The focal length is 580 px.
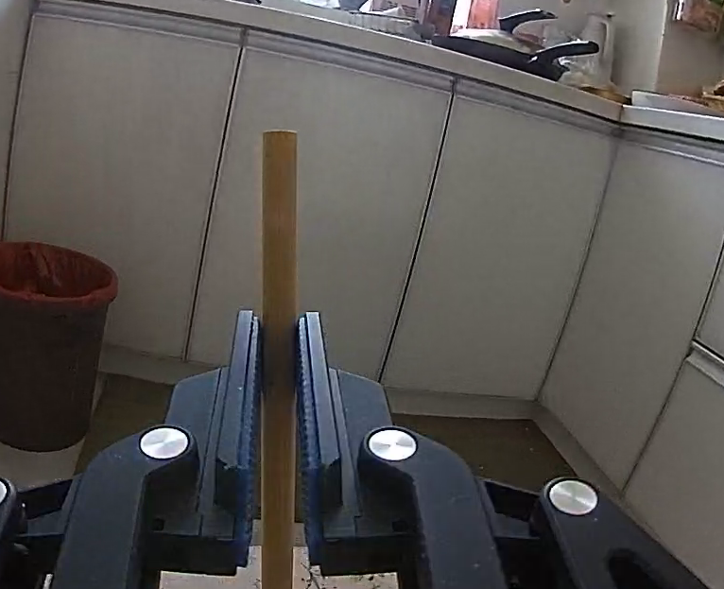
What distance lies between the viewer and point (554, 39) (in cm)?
136.3

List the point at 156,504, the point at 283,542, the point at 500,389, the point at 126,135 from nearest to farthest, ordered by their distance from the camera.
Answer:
the point at 156,504
the point at 283,542
the point at 126,135
the point at 500,389

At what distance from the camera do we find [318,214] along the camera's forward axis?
1078 mm

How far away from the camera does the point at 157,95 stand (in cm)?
93.8

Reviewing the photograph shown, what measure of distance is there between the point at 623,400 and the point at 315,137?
30.88 inches

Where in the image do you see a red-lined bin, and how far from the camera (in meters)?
[38, 328], 0.763 meters

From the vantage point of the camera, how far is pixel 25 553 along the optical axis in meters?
0.064

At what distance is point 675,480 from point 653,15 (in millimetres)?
1230

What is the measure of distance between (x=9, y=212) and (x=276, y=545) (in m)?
1.070

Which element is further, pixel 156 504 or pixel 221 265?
pixel 221 265

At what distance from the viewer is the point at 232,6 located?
35.26 inches

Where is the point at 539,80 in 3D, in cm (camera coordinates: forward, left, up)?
(106.3, -36.2, 40.6)

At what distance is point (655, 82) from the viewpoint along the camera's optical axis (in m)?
1.383

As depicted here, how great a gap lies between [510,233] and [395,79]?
396 mm

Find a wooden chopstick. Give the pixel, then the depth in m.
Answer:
(281,215), 0.124 m

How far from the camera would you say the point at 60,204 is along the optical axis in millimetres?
973

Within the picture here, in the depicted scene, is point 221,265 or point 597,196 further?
point 597,196

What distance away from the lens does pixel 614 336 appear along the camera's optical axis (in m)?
1.114

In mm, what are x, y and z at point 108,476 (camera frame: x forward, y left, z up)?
(73, 34, -26)
